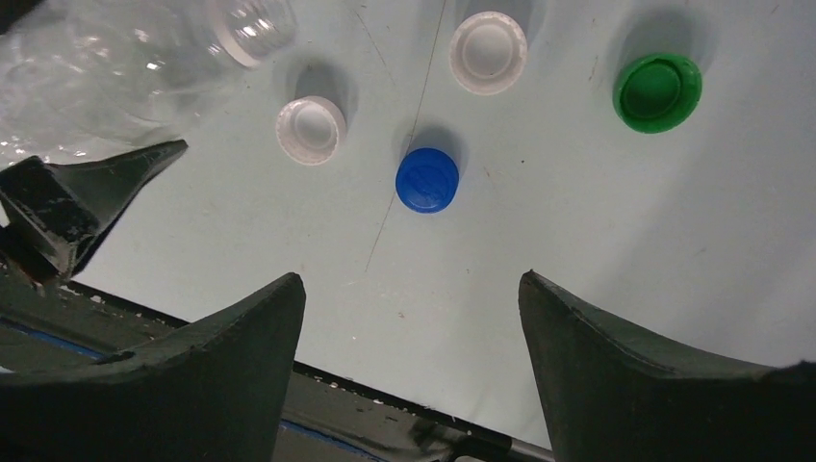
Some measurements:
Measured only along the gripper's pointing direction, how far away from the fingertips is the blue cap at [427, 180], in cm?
6.1 centimetres
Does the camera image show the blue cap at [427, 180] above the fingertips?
yes
